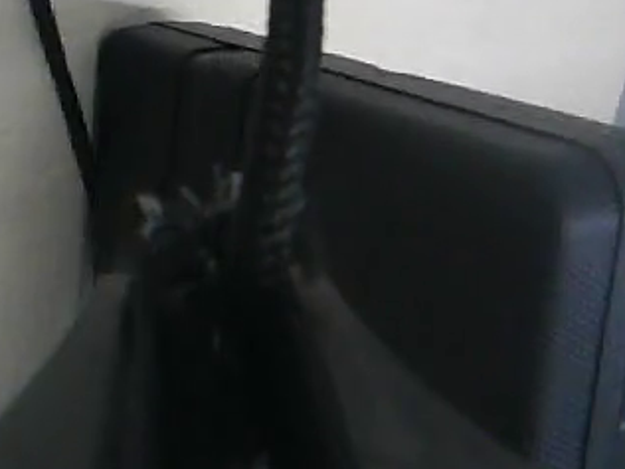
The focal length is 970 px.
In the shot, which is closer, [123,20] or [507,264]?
[507,264]

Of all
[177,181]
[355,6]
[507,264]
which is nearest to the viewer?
[507,264]

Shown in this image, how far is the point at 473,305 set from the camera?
23.6cm

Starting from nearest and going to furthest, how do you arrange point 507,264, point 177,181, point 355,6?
point 507,264, point 177,181, point 355,6

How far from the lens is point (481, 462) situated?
0.261 ft

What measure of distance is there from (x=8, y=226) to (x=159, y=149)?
61 millimetres

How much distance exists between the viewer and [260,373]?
118 millimetres

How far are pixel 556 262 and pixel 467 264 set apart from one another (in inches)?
0.90

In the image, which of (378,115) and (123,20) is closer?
(378,115)

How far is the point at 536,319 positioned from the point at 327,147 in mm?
75

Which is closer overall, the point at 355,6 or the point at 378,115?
the point at 378,115

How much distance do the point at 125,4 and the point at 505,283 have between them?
7.41 inches

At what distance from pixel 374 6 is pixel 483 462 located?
0.441 metres

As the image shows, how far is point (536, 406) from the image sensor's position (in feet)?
0.747

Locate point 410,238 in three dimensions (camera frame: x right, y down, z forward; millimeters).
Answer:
(24, 1, 248)

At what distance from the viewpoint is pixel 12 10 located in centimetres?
30.5

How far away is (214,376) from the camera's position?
0.119m

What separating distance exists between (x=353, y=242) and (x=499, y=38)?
16.58 inches

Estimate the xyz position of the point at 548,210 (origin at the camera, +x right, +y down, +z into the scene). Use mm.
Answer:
(51, -6, 219)

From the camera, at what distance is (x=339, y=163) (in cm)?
26.4

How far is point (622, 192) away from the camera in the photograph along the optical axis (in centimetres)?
22.5

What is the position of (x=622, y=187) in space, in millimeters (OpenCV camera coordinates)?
(68, -11, 226)

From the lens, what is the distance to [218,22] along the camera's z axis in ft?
1.295
